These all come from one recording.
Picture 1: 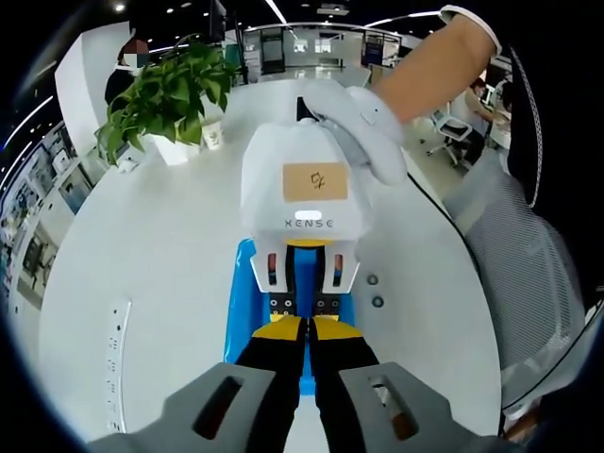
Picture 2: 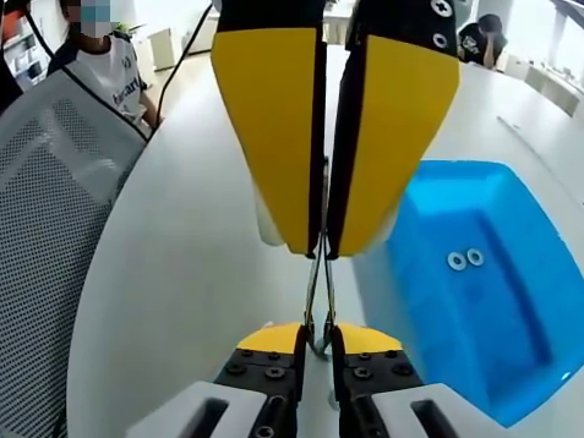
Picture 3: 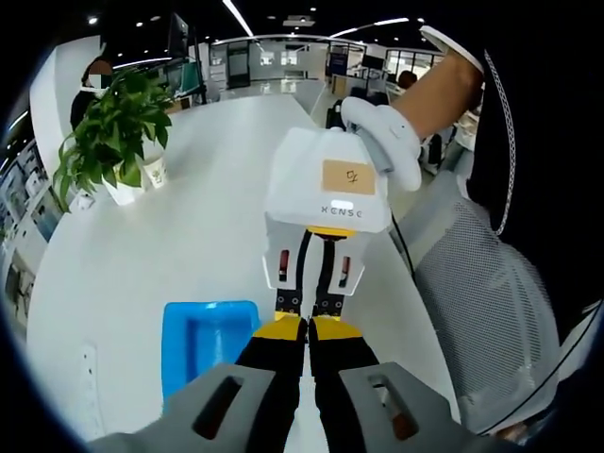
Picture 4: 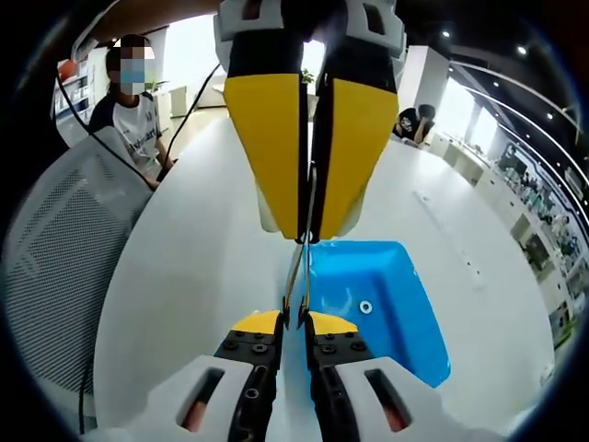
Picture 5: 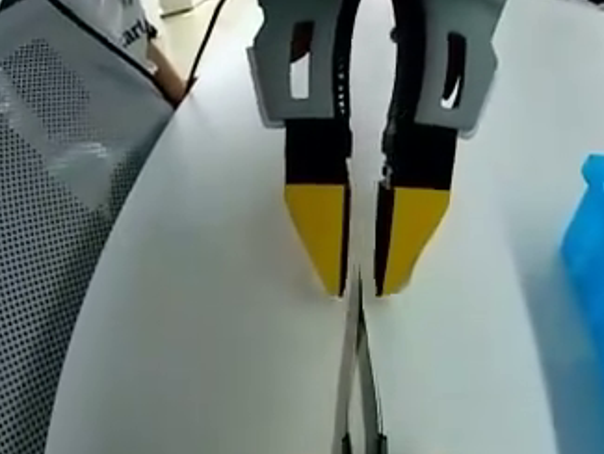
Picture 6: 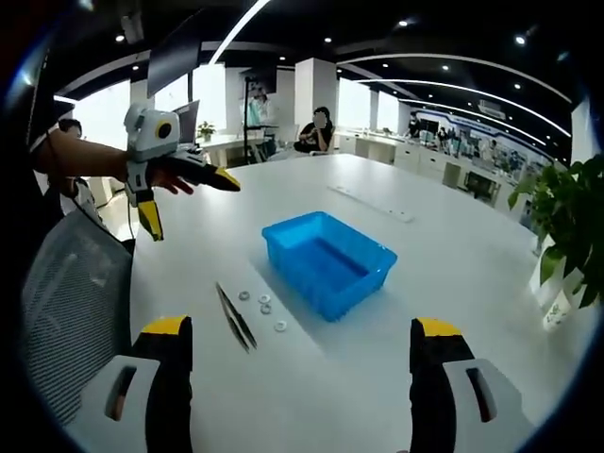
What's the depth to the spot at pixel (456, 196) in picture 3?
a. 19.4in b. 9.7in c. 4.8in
b

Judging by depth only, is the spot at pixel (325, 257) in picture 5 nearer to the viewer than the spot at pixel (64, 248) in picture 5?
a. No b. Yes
b

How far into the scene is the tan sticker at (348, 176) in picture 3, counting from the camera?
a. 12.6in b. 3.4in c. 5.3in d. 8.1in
b

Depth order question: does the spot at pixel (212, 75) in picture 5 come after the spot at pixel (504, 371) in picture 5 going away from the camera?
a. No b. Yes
b

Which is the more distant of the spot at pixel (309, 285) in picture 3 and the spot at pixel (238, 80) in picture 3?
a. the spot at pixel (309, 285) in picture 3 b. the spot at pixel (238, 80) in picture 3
b

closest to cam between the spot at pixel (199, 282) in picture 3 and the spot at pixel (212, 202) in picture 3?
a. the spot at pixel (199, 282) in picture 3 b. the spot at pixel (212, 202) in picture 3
a

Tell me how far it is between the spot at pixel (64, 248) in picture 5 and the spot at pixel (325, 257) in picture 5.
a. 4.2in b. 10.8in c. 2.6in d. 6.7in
d

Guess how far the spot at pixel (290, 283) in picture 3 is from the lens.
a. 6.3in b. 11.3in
a

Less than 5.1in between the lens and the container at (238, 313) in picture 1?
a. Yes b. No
b

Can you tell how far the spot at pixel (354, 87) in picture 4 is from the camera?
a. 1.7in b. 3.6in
a

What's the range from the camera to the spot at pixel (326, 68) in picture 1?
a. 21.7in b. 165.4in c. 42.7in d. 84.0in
b

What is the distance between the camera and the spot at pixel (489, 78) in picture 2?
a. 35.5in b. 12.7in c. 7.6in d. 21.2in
d

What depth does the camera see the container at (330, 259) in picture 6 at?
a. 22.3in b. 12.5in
b

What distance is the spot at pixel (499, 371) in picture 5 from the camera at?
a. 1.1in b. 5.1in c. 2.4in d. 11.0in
b

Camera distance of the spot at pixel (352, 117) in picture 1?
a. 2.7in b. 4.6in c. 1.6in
a

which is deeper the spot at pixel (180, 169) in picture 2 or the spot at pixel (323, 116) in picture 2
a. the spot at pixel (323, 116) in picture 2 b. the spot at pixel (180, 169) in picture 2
b

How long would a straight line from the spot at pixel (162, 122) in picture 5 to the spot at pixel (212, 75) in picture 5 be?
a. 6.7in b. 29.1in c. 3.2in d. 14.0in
c

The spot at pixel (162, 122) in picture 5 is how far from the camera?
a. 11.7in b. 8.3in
a

